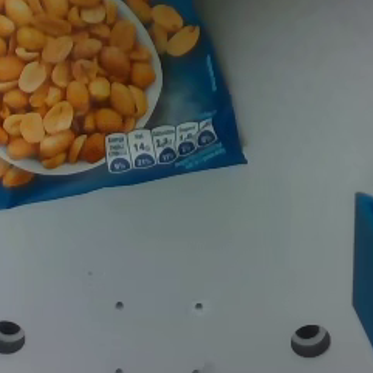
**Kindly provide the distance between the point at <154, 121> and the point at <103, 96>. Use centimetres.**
2.2cm

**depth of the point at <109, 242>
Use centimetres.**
41.7cm

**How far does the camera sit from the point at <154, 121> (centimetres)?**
36.7cm

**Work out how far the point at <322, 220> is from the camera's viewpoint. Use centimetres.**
41.6cm

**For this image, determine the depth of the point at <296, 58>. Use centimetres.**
38.0cm

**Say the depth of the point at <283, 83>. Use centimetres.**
38.5cm

